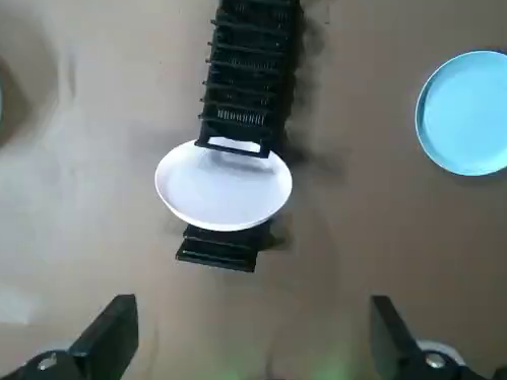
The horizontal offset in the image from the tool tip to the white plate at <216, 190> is 0.078 m left.
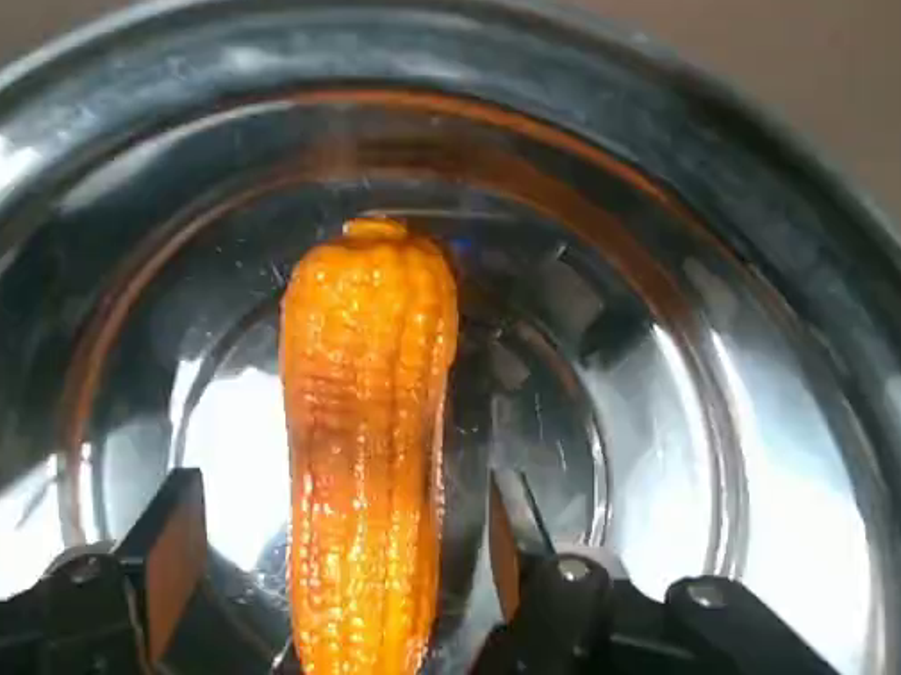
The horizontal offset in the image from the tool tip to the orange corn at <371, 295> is 0.004 m right.
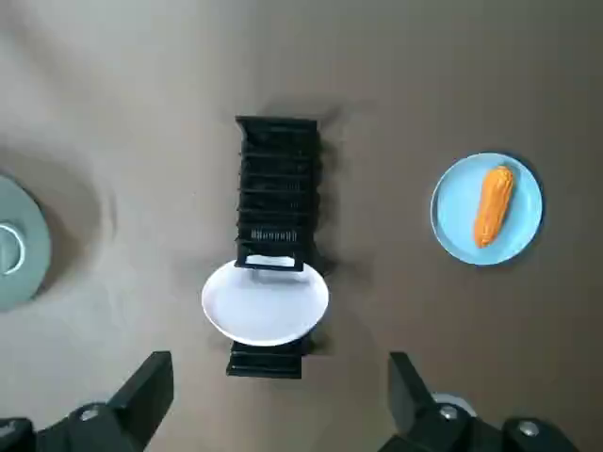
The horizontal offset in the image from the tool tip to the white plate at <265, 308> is 0.049 m left.
